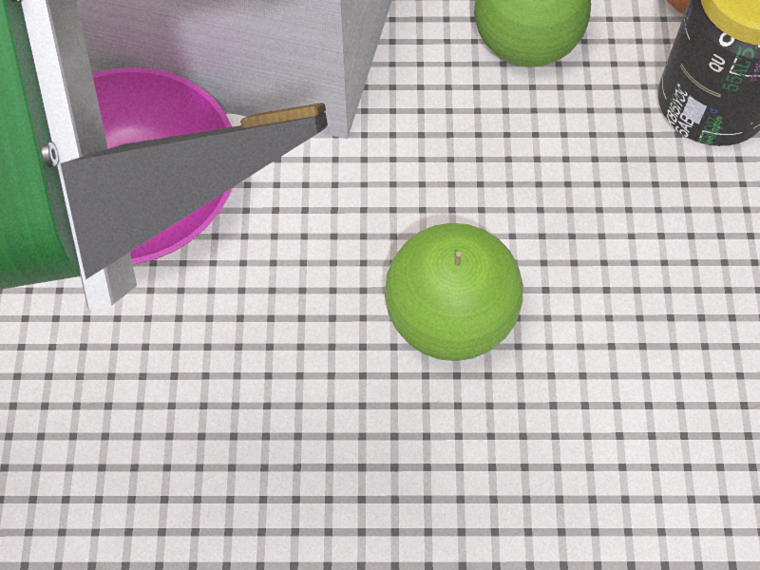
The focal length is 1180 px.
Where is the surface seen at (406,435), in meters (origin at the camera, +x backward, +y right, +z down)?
(-0.582, 0.013, 0.074)

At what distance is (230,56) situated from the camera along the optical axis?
61.2 centimetres

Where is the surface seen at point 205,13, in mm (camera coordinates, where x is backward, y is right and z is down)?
(-583, -86, -134)

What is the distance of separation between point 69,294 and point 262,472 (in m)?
0.14

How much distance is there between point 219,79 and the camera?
2.080 feet

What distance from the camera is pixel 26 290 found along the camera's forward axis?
24.26 inches

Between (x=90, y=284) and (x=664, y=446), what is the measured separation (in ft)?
1.28

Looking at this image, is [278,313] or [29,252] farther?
[278,313]

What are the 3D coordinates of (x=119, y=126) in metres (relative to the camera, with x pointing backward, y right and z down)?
(-0.650, -0.144, -0.087)

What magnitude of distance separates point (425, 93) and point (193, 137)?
16.90 inches

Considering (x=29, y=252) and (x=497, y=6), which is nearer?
(x=29, y=252)

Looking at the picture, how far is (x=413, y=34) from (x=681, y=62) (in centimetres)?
15.8

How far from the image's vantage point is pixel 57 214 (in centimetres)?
24.7

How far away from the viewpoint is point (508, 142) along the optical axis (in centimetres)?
65.4

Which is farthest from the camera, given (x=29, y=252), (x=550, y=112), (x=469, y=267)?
(x=550, y=112)

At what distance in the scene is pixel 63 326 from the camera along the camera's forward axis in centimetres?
60.8

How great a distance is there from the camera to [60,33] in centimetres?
24.8

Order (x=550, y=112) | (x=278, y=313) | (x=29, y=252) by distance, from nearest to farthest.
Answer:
(x=29, y=252), (x=278, y=313), (x=550, y=112)

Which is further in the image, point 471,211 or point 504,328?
point 471,211

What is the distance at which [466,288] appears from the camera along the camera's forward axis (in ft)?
1.80

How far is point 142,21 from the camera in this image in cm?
60.4

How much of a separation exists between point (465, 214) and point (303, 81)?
0.365ft

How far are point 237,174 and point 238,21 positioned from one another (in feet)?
1.17
